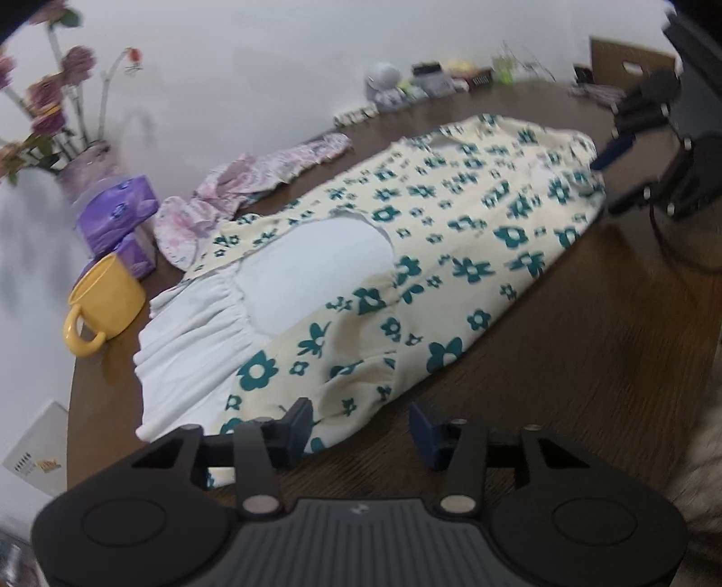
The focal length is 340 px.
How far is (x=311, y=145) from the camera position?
1.846 feet

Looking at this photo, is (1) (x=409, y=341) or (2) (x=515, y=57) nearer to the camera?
(1) (x=409, y=341)

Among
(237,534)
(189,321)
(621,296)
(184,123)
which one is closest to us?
(237,534)

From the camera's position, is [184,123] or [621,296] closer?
[621,296]

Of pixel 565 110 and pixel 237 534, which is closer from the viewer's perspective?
pixel 237 534

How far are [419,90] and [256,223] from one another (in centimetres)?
65.7

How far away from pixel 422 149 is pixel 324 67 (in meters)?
0.464

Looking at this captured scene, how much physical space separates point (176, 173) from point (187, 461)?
2.364 feet

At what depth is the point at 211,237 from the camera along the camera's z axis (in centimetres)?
38.4

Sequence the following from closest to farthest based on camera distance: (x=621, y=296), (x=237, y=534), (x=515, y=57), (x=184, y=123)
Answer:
(x=237, y=534) → (x=621, y=296) → (x=184, y=123) → (x=515, y=57)

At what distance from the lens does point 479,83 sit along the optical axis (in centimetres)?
74.5

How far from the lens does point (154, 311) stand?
33.4 cm

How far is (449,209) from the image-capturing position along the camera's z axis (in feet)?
1.003

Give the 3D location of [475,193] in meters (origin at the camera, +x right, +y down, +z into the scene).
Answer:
(0.119, -0.138, 0.315)

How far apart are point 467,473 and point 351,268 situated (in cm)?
23.4

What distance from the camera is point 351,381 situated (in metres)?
0.190

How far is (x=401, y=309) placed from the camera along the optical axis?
226mm

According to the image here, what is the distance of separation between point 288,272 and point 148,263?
0.290 metres

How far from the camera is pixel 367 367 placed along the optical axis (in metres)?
0.189

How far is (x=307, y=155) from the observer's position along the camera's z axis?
538mm

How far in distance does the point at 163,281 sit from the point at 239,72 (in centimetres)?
50.3

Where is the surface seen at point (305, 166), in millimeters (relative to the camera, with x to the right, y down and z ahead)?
(-95, -270, 518)

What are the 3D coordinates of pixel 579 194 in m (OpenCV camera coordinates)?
(0.221, -0.133, 0.268)
